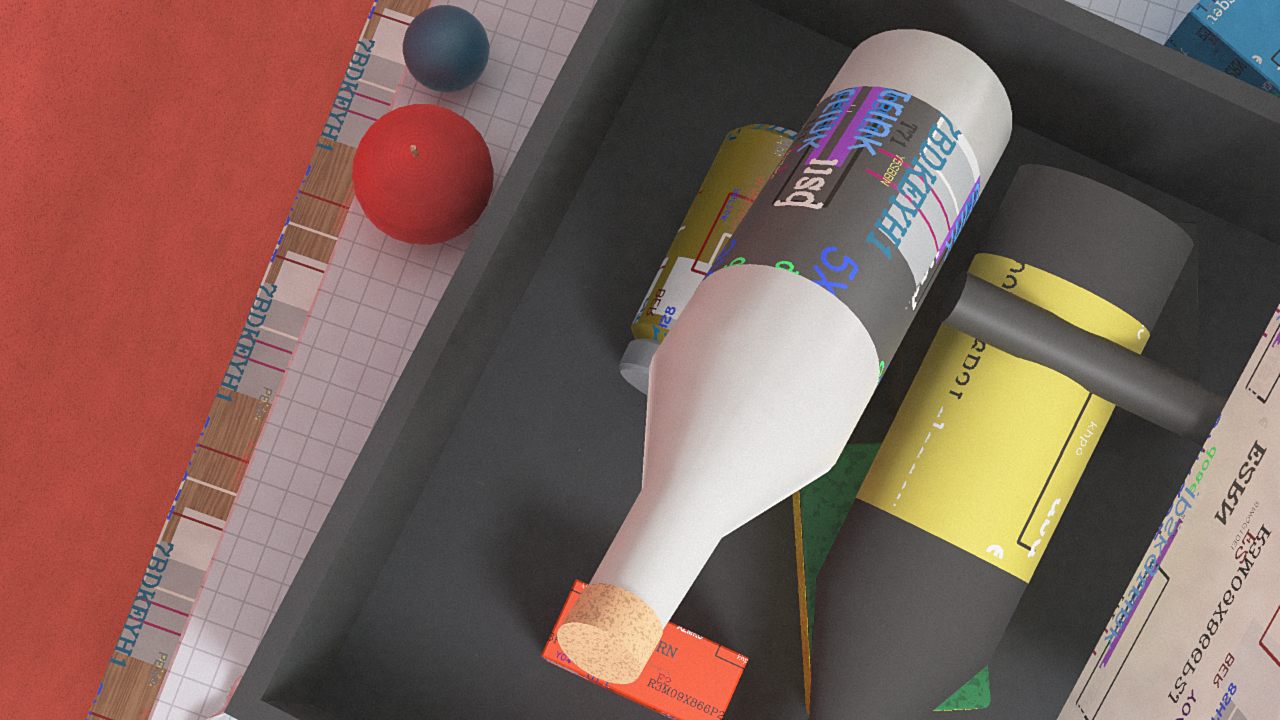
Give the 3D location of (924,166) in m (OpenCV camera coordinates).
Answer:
(0.109, -0.074, 0.708)

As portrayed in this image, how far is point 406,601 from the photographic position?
2.692ft

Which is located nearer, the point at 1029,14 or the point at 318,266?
the point at 1029,14

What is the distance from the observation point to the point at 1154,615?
0.688 m

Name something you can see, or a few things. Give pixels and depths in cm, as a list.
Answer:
- bottle [795,324]: 64.6 cm

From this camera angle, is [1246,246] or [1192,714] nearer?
[1192,714]

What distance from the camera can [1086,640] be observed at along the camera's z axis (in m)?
0.819

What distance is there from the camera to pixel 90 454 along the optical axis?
1280mm

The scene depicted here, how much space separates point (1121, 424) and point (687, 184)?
0.225 m

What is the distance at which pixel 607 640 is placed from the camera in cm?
59.0

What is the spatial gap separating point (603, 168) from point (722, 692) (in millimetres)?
253

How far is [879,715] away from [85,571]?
0.806m

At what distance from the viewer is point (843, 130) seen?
0.714 meters

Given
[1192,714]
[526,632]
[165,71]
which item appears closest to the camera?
[1192,714]

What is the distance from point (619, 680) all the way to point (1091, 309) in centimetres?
24.3

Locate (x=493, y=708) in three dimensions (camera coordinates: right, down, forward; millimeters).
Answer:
(-64, 152, 812)

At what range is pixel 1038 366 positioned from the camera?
0.711m

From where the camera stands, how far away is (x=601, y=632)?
589 mm
